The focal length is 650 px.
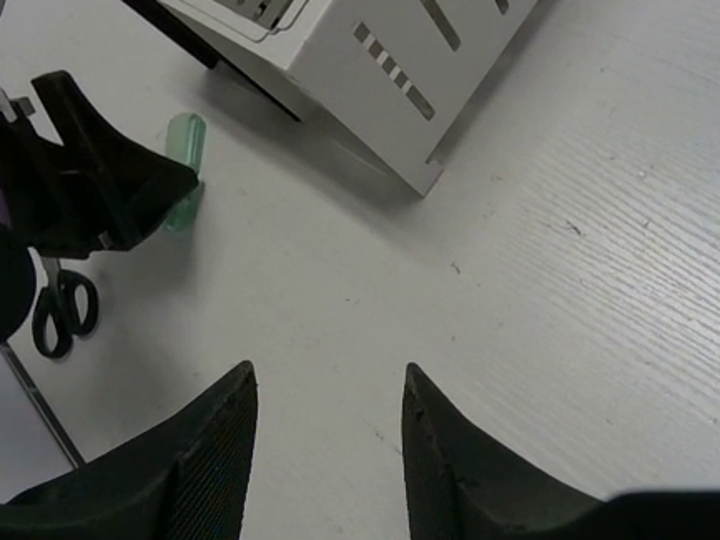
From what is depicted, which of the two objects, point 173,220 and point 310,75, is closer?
point 310,75

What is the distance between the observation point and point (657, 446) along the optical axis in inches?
10.55

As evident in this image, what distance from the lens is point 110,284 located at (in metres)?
0.465

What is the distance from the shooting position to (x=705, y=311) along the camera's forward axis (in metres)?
0.274

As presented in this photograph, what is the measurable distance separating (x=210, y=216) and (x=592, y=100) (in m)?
0.245

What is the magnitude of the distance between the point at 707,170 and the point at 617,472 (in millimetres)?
139

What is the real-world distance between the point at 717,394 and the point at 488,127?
17.3cm

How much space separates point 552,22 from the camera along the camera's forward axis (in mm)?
350

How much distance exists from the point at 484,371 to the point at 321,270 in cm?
11.5

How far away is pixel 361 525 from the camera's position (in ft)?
1.055

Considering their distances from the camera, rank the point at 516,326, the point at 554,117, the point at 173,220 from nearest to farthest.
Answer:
the point at 516,326
the point at 554,117
the point at 173,220

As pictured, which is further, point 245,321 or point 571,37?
point 245,321

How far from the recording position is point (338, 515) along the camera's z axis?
0.329 m

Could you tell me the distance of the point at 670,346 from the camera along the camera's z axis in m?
0.277

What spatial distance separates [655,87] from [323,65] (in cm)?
16.3

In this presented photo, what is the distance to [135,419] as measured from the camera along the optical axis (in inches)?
16.42

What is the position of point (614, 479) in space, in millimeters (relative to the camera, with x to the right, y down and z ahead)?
(108, 89, 272)

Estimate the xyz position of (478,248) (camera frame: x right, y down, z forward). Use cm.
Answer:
(6.0, -1.1, 33.3)

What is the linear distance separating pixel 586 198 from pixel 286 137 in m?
0.195

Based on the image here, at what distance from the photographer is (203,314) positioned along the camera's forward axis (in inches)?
16.26

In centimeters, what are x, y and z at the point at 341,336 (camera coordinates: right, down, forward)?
(-1.0, 3.7, 35.8)

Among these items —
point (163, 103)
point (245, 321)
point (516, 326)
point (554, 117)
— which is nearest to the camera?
point (516, 326)

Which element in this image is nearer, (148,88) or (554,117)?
(554,117)
